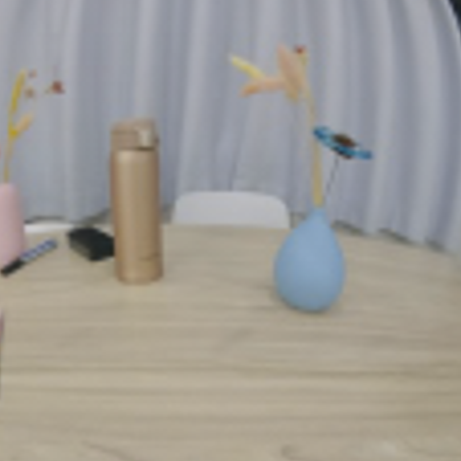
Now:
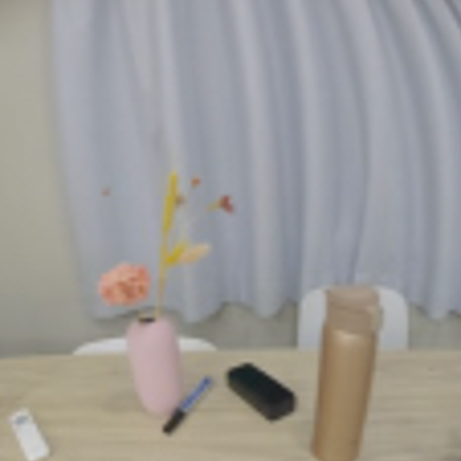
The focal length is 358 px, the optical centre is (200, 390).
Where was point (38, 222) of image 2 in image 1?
out of view
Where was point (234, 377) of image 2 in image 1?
[74, 237]
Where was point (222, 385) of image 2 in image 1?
[63, 245]
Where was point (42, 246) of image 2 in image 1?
out of view
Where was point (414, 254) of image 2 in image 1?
[297, 165]
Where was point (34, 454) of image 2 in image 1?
out of view
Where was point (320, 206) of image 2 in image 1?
[197, 118]
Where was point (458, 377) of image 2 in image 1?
hidden
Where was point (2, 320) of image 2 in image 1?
out of view
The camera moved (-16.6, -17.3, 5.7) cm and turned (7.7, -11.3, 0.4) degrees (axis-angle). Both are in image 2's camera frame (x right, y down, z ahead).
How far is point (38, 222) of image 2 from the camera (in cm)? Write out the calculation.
Match in image 1: out of view, so can't triangulate
Estimated depth ≈ 99.4 cm
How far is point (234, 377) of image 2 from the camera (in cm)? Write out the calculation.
Match in image 1: (74, 237)
Lens distortion: too large to triangulate
Estimated depth ≈ 57.1 cm
